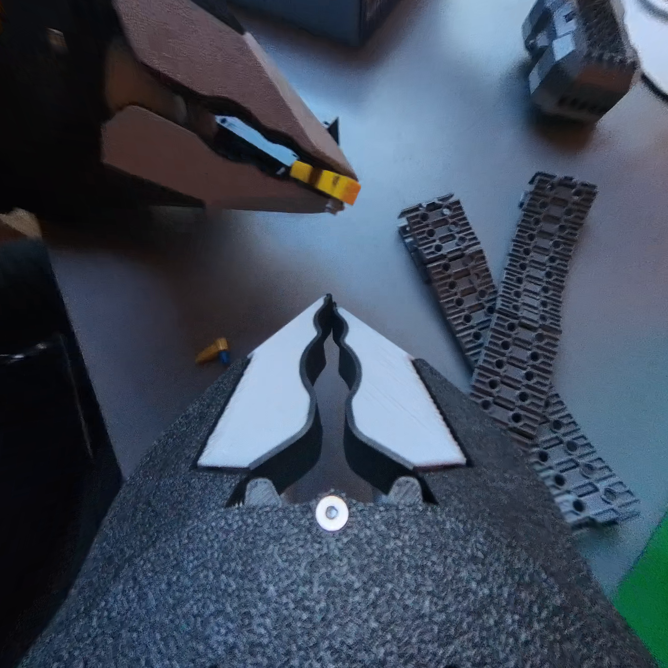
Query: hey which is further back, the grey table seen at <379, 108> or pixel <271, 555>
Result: the grey table seen at <379, 108>
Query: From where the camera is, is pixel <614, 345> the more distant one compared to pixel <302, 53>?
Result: nope
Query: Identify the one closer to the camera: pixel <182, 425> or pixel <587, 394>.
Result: pixel <182, 425>
